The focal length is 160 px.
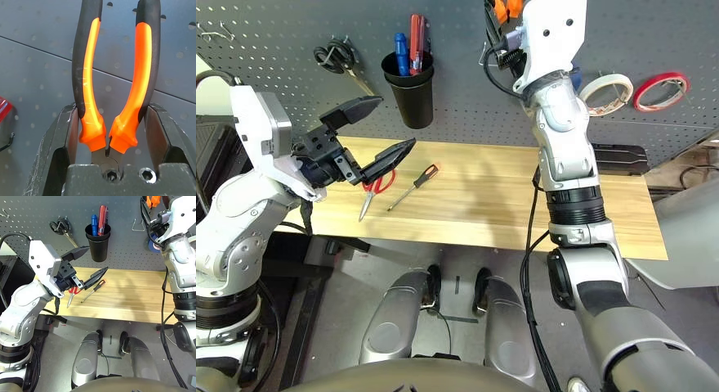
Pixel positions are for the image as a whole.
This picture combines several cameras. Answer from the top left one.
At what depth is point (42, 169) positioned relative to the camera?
7.6 centimetres

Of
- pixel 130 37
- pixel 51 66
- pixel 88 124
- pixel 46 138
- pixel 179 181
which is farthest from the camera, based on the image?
pixel 51 66

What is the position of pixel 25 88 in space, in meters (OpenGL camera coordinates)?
(-0.089, 0.011, -0.199)

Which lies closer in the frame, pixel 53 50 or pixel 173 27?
pixel 173 27

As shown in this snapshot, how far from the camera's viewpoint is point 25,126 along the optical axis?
0.21 metres

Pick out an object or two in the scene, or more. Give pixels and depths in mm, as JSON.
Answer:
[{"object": "pliers", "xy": [142, 63], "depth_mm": 114}]

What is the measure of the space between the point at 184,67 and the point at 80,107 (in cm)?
10.0

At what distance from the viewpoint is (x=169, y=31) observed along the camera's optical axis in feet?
0.47

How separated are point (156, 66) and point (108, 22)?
73 mm

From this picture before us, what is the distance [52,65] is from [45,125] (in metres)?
0.07

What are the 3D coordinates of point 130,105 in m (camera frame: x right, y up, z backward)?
(0.025, -0.005, -0.124)

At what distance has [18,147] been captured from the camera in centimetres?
21.4

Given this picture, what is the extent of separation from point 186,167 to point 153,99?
0.09 metres

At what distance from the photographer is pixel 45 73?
7.39 inches

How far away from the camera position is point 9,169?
22.4 cm

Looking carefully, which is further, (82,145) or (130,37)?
(82,145)

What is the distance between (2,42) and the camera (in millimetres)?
201

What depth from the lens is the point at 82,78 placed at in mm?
117
